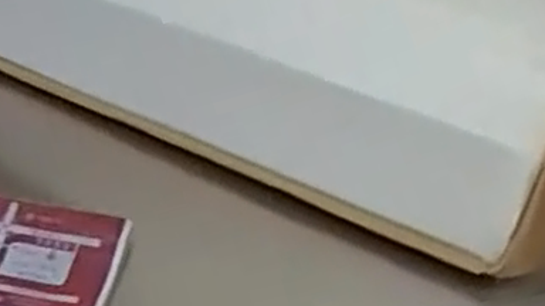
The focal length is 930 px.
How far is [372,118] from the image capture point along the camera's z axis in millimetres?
460

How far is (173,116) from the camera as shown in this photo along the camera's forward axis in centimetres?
51.9

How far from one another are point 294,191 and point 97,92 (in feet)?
0.428

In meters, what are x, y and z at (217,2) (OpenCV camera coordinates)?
(-0.034, -0.092, 0.570)

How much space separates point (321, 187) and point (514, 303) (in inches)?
4.46

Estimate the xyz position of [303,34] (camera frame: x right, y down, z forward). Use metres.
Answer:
(0.018, -0.073, 0.583)

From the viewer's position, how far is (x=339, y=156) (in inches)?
18.82

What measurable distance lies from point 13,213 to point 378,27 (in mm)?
246

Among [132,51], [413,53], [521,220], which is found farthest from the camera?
[413,53]

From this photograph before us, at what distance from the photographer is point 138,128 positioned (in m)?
0.538

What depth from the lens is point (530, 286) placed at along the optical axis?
0.489 metres

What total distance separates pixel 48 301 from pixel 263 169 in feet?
0.456

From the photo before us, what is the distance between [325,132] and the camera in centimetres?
47.3

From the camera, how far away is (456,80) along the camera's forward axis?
1.918ft

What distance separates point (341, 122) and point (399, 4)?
4.94 inches

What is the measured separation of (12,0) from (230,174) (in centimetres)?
16.2

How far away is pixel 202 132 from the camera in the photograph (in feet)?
1.689

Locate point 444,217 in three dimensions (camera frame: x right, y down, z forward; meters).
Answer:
(0.084, 0.032, 0.472)

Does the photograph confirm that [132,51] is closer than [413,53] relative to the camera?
Yes

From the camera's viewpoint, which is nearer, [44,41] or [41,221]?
[41,221]

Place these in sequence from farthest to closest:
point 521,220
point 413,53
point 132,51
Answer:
point 413,53
point 132,51
point 521,220

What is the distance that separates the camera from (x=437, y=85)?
1.926ft

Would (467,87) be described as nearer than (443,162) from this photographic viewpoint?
No
